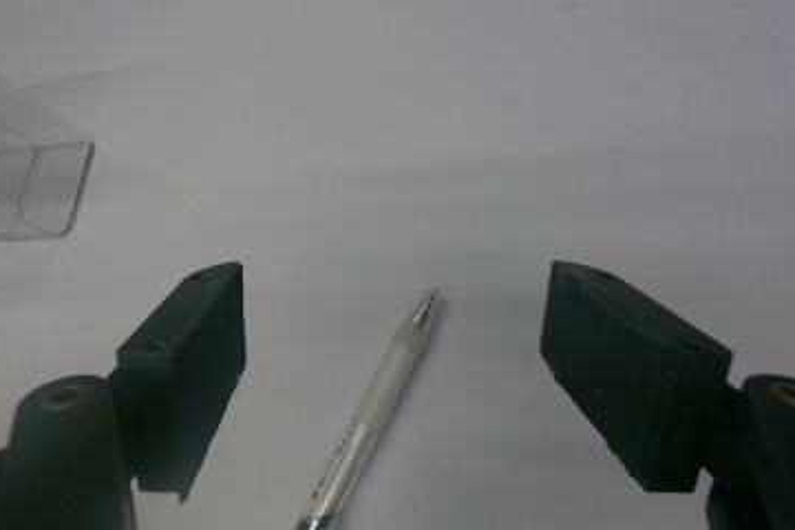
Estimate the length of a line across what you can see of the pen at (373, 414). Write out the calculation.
True size ≈ 1.2 cm
Opposite edges: (356, 406), (387, 422)
Apparent size = √((387 - 356)² + (422 - 406)²) = 35 px
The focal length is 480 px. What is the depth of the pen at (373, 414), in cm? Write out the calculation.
Depth = focal length · true size / apparent size = 480 · 1.2 / 35 = 16.5 cm
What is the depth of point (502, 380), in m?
0.167
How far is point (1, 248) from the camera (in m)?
0.264
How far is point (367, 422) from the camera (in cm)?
16.6
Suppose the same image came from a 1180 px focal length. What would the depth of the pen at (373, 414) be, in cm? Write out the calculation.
Depth = focal length · true size / apparent size = 1180 · 1.2 / 35 = 40.5 cm
